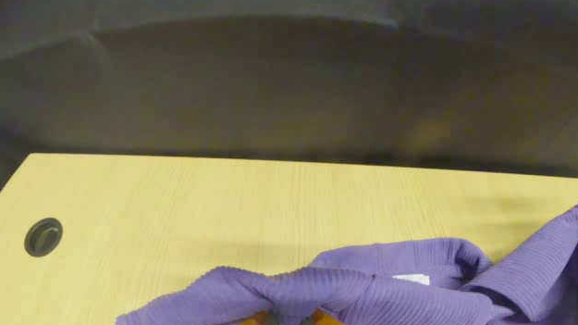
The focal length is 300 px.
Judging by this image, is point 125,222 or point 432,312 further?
point 125,222

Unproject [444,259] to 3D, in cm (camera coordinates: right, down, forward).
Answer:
(13.8, 9.5, 22.3)

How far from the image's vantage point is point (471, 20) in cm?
21.4

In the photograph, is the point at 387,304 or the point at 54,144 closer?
the point at 387,304

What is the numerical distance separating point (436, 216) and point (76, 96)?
1.524 ft

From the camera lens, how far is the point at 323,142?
0.336 m

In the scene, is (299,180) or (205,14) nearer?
(205,14)

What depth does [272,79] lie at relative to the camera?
11.16 inches

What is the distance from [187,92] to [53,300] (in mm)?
291

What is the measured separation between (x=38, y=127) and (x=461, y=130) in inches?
23.50

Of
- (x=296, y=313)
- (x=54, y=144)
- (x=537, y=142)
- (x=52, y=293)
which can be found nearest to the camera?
(x=296, y=313)

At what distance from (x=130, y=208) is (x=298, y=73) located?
0.798 ft

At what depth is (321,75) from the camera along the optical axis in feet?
0.910

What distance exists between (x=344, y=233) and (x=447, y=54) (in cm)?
22.7

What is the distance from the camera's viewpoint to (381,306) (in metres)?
0.133

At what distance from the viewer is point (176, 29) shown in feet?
0.813

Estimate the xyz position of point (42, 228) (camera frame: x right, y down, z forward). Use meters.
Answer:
(-0.305, 0.085, 0.262)

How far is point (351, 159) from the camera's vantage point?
353 mm

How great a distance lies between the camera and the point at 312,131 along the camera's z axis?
12.80 inches

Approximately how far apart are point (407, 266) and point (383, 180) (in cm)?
13.1

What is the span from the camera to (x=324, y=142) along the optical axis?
0.336m

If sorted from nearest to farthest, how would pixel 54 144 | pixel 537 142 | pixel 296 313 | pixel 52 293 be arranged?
pixel 296 313, pixel 52 293, pixel 537 142, pixel 54 144

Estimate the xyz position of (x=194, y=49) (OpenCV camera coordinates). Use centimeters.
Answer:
(-9.2, -12.8, 26.3)
